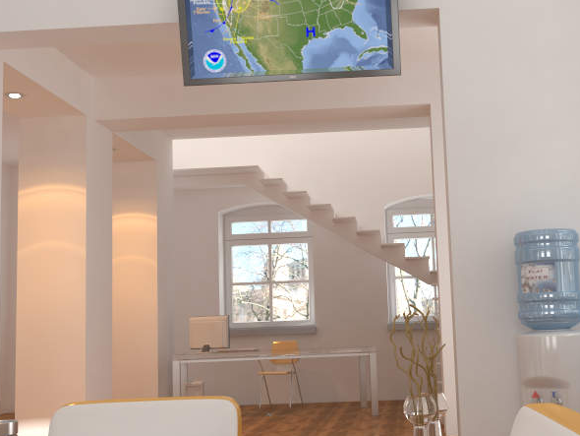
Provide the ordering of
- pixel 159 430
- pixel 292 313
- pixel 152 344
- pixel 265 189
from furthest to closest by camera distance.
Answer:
pixel 292 313
pixel 265 189
pixel 152 344
pixel 159 430

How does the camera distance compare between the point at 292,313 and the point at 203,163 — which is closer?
the point at 203,163

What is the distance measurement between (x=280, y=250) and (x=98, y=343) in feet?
20.1

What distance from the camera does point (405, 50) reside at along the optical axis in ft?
25.2

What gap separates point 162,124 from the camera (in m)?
8.58

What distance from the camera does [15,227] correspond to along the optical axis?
12526 millimetres

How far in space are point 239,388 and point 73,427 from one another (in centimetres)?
762

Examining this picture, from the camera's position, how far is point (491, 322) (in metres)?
5.25

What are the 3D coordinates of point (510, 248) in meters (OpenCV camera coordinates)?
(1.36, 0.19, 5.29)

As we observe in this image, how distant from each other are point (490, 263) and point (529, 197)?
1.57 ft

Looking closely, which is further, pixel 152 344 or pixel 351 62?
pixel 152 344

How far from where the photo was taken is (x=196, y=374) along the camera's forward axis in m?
11.9

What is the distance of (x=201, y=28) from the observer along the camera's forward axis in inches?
220

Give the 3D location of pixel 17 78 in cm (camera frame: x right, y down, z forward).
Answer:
(-211, -109, 697)

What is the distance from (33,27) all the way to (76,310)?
2936 mm

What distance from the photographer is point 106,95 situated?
8.37m

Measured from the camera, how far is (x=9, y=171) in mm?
12622

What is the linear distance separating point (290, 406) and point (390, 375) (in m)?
1.54

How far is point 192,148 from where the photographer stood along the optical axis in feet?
40.4

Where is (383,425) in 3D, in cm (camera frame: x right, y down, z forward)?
(93, 206, 861)

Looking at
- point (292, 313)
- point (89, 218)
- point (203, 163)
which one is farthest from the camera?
point (292, 313)

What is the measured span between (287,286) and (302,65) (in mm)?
8739

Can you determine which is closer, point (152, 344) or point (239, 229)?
point (152, 344)
